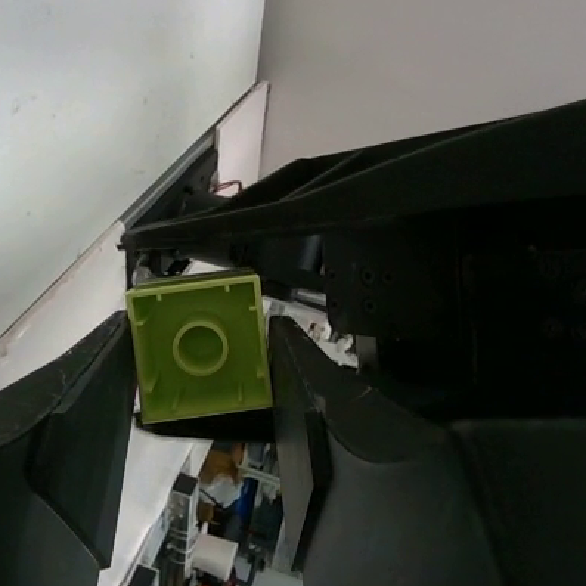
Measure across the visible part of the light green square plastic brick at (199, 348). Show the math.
Physical size ≈ 3.2 cm
Edge pixels: (191, 276), (208, 414)
Apparent size = sqrt((208 - 191)^2 + (414 - 276)^2) = 139 px
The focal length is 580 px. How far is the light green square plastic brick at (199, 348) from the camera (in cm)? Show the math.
Distance = focal length * physical size / apparent size = 580 * 3.2 / 139 = 13.4 cm
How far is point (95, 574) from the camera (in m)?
0.097
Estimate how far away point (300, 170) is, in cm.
19.0
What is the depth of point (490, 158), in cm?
13.4
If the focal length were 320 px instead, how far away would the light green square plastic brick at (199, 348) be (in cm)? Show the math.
Distance = focal length * physical size / apparent size = 320 * 3.2 / 139 = 7.4 cm
